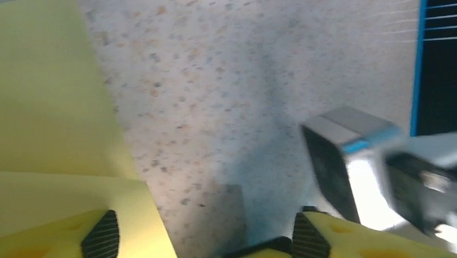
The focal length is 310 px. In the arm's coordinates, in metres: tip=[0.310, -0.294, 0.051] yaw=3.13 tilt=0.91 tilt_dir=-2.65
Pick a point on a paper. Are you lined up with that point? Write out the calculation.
Paper: at (29, 108)
Going straight down, the gripper lands at: (132, 196)
Offset right in the image ≈ -0.034 m
Offset up in the image ≈ 0.036 m
Image right, in the arm's axes = (cos(yaw), sin(yaw)) = (cos(3.13), sin(3.13)) = (-1.000, 0.012)
Image up, in the arm's axes = (-sin(yaw), cos(yaw)) = (-0.012, -1.000)
Move = offset right * image right + offset up * image up = -0.034 * (-1.000, 0.012) + 0.036 * (-0.012, -1.000) = (0.034, -0.036) m
New position = tip + move = (0.310, -0.294) + (0.034, -0.036) = (0.344, -0.330) m
Length of the move = sqrt(0.034^2 + (-0.036)^2) = 0.050 m
Lined up (within 0.02 m)? 0.050 >= 0.02, so no
